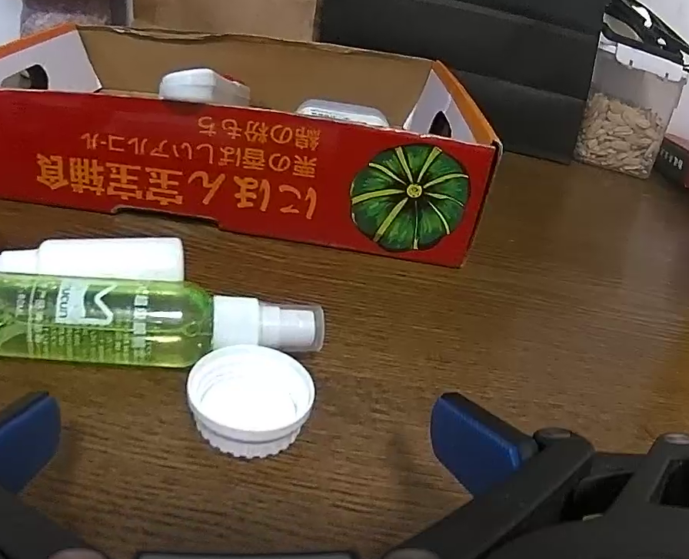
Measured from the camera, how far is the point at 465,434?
0.119 metres

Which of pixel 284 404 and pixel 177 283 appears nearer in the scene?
pixel 284 404

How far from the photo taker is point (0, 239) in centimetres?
25.7

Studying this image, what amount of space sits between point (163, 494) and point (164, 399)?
0.133ft

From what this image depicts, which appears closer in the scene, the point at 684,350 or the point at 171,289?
the point at 171,289

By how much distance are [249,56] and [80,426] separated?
14.80 inches

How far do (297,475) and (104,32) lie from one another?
1.438 feet

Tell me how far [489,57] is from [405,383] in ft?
1.199

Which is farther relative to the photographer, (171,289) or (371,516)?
(171,289)

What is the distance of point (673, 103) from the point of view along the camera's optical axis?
49.0 centimetres

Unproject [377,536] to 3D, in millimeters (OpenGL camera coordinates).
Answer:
(12, -78, -163)

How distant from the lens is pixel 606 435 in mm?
216

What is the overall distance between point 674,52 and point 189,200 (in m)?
0.487

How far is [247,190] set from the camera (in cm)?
28.4

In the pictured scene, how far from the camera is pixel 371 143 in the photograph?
26.8cm

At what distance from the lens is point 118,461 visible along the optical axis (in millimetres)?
167

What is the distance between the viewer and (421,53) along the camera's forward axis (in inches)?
19.03

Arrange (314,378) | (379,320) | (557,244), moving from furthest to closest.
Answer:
(557,244), (379,320), (314,378)

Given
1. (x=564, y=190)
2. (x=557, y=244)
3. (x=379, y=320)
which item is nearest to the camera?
(x=379, y=320)

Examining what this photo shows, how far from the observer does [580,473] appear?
0.084m

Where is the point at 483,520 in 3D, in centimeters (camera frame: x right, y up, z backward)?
(1.9, -3.1, -6.9)

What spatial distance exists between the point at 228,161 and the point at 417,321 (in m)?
0.120

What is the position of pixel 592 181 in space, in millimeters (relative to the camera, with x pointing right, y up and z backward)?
(232, 87, -490)
